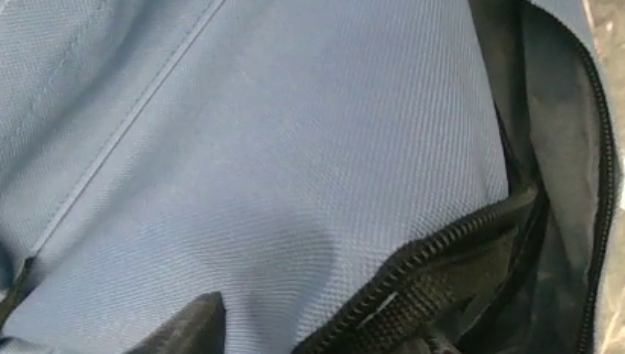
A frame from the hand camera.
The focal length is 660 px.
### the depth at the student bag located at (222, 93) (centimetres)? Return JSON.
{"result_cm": 23.2}

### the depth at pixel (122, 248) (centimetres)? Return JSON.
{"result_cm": 23.9}

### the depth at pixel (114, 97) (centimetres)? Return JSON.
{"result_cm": 24.6}

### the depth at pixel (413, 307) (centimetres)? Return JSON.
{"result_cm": 16.2}

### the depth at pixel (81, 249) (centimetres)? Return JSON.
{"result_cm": 24.7}

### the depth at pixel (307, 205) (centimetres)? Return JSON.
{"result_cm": 19.8}

